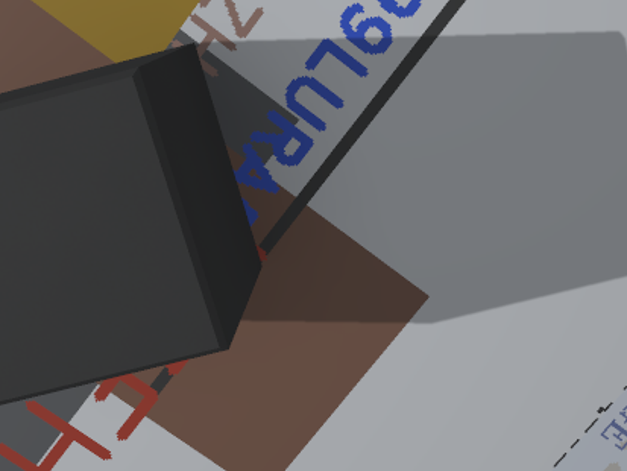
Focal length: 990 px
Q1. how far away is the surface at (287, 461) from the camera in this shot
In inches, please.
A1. 11 in

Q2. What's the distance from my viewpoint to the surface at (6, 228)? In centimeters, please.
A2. 21 cm

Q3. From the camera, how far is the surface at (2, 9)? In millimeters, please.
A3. 261 mm

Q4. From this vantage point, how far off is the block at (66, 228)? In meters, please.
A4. 0.21 m

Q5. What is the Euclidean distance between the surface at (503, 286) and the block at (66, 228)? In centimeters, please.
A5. 12 cm

